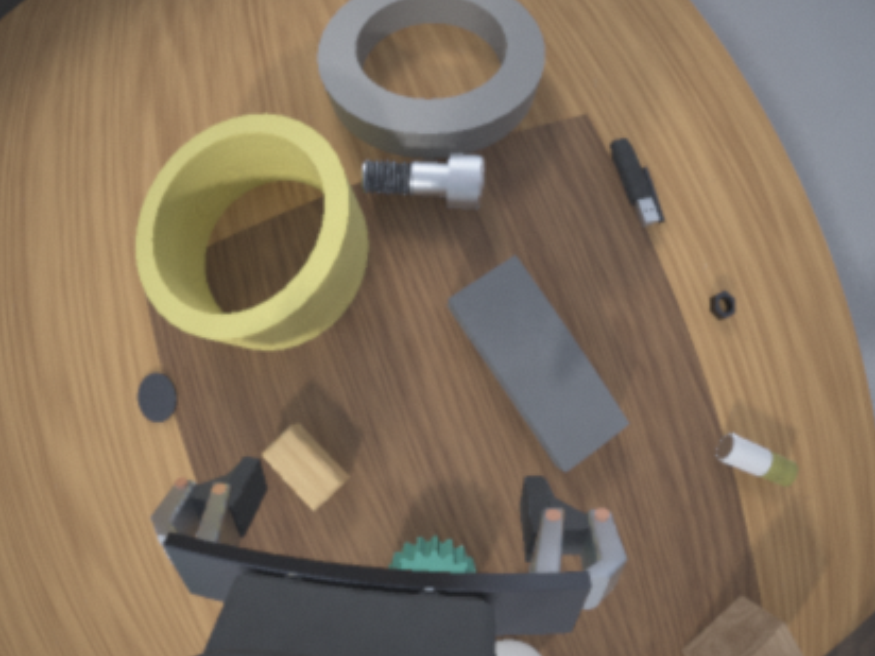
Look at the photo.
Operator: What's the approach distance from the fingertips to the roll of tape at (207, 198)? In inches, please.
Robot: around 3.3 inches
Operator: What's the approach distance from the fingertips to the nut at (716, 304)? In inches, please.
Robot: around 3.2 inches
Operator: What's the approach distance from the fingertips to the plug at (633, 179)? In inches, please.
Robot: around 4.2 inches
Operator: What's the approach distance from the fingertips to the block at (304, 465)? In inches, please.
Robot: around 1.1 inches
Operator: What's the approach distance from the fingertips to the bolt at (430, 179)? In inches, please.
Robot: around 3.5 inches
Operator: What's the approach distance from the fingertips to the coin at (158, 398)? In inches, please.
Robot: around 1.9 inches
